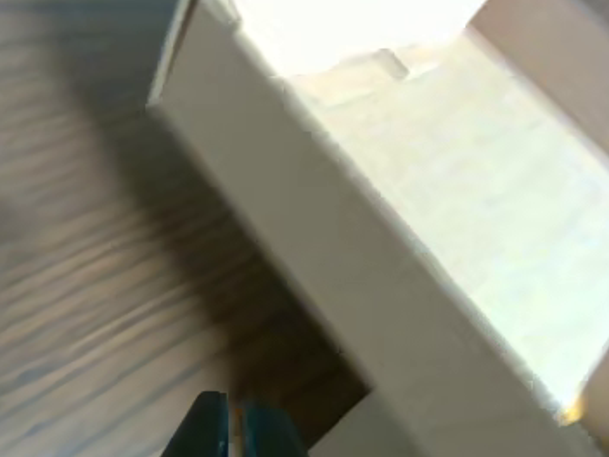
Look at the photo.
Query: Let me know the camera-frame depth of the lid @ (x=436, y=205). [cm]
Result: It's roughly 19.0 centimeters from the lens.
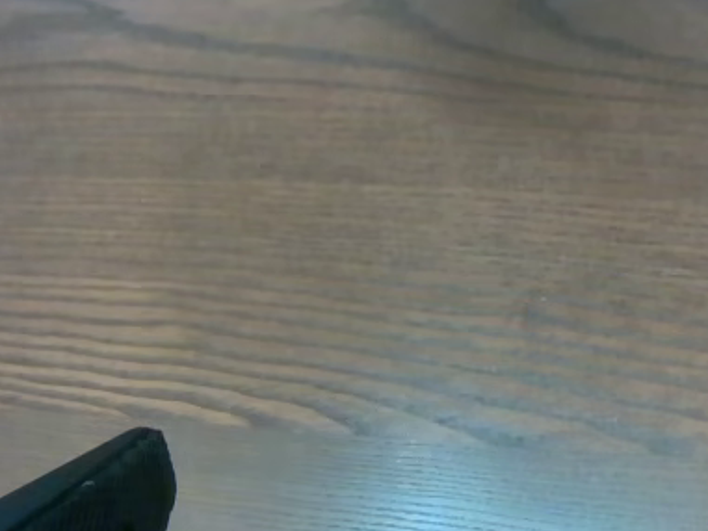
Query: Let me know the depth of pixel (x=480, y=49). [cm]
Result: It's roughly 33.9 centimeters from the lens.
